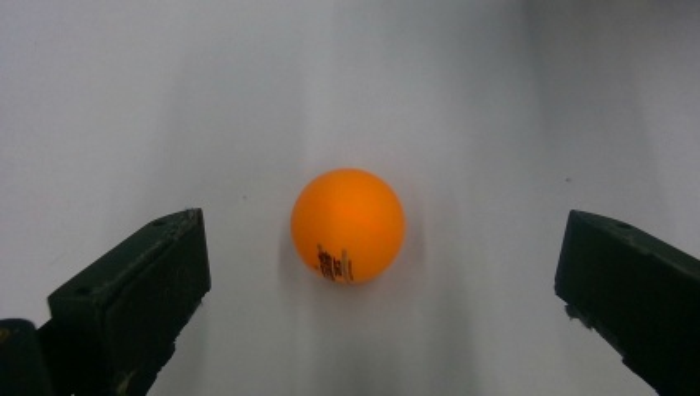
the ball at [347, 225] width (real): 3.9 cm.
